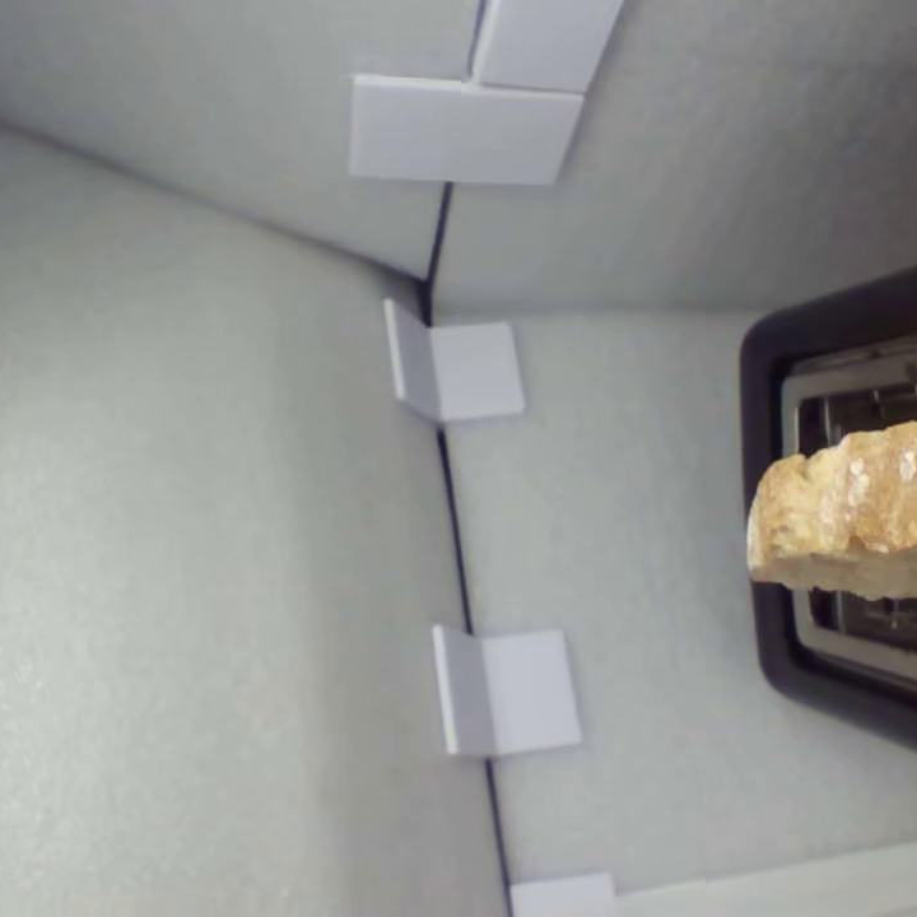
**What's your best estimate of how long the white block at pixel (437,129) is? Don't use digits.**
Twelve centimetres.

